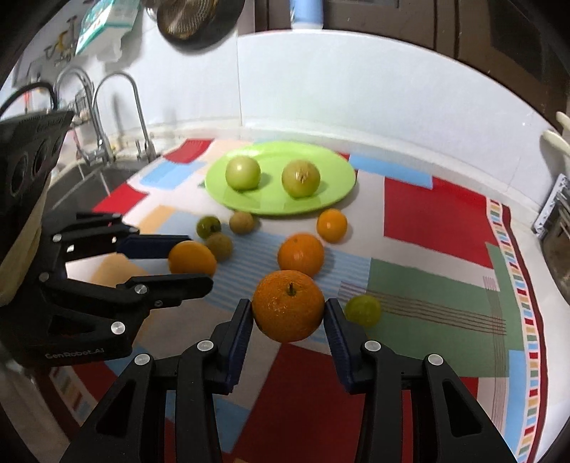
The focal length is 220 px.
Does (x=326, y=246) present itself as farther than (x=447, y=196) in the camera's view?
No

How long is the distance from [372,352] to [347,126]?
392mm

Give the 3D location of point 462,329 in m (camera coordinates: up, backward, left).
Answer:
(-0.083, -0.152, -0.170)

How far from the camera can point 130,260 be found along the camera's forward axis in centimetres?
21.2

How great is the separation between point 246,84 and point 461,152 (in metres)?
0.437

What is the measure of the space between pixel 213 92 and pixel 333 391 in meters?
0.539

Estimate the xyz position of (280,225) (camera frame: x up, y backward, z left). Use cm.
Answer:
(2.2, -25.1, 0.9)

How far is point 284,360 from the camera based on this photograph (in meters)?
0.148

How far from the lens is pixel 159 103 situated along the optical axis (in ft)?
1.390

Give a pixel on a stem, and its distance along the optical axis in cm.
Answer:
(291, 291), 10.4 cm

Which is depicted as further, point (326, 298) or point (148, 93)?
point (148, 93)

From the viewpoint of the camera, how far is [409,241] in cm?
23.5

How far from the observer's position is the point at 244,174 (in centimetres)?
27.1

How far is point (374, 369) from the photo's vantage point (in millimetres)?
64

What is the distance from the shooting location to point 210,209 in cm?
27.5

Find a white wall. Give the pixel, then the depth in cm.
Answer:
(356, 89), 29.6 cm

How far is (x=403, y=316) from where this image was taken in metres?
0.170

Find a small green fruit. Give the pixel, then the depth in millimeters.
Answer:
(363, 310), 153 millimeters

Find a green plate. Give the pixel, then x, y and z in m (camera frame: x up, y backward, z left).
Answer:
(270,206), at (0.045, -0.257, 0.021)

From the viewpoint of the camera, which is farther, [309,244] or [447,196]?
[447,196]

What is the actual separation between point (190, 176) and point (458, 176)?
492 mm
